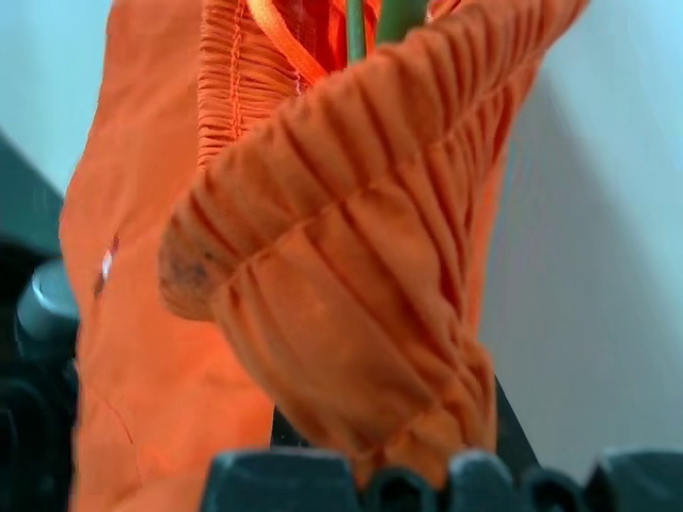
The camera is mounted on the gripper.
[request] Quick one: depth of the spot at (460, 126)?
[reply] 10.8 centimetres
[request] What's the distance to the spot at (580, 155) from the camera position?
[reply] 19.9 centimetres
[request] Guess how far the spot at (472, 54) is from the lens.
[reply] 10.3 centimetres
